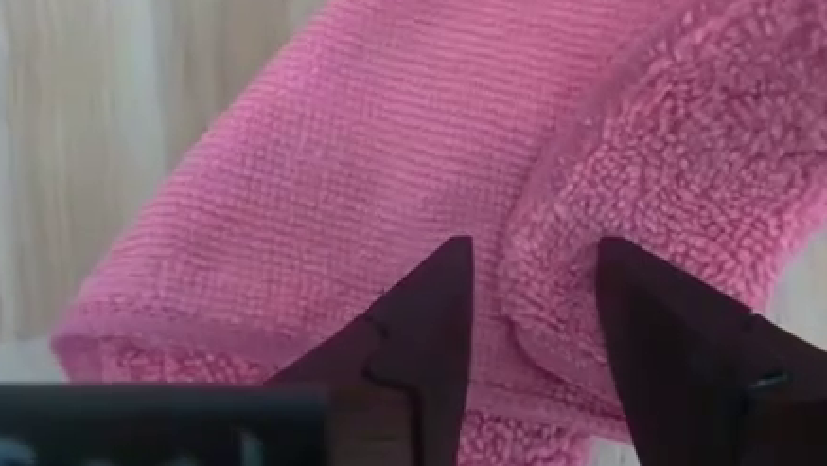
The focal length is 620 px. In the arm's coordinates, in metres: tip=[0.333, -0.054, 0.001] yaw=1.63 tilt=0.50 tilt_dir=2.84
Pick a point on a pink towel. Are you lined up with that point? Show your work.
Pink towel: at (530, 218)
Where the gripper would land: (536, 258)
Offset right in the image ≈ -0.002 m
Offset up in the image ≈ 0.007 m
Image right, in the arm's axes = (cos(yaw), sin(yaw)) = (cos(1.63), sin(1.63)) = (-0.059, 0.998)
Image up, in the arm's axes = (-sin(yaw), cos(yaw)) = (-0.998, -0.059)
Move = offset right * image right + offset up * image up = -0.002 * (-0.059, 0.998) + 0.007 * (-0.998, -0.059) = (-0.007, -0.002) m
New position = tip + move = (0.333, -0.054) + (-0.007, -0.002) = (0.326, -0.056) m
Length of the move = sqrt((-0.007)^2 + (-0.002)^2) = 0.007 m
Lined up (within 0.02 m)? 0.007 < 0.02, so yes
